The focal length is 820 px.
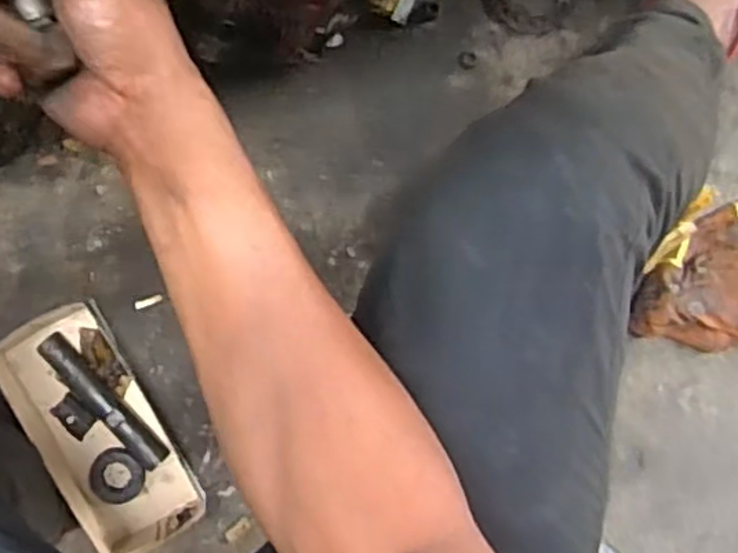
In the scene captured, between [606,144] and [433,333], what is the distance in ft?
0.375

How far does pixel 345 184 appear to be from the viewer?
0.781m

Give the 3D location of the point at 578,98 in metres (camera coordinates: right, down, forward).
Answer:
(0.093, -0.081, 0.397)

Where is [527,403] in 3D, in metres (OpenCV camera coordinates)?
(0.071, 0.058, 0.390)

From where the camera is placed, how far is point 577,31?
0.803m

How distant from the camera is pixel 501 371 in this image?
391mm

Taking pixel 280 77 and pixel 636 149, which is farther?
pixel 280 77

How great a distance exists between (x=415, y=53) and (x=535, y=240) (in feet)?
1.506

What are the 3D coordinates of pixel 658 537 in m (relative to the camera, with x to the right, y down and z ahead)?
(0.271, 0.248, 0.826)

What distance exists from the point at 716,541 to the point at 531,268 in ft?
1.840

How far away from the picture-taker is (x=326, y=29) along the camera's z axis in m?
0.767

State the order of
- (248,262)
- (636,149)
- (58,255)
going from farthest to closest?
(58,255)
(636,149)
(248,262)

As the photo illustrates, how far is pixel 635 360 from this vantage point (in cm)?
82.1

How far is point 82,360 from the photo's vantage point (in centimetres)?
72.9

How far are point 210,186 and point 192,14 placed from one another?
0.453 m

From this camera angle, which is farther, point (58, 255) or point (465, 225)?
point (58, 255)

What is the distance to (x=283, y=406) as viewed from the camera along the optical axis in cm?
35.9

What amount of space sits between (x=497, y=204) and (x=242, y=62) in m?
0.479

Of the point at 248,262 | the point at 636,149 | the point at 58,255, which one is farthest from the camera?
the point at 58,255

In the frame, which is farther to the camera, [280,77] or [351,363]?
[280,77]

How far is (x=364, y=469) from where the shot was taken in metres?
0.364

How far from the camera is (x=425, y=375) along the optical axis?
40.1cm

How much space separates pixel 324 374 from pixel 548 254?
0.367ft
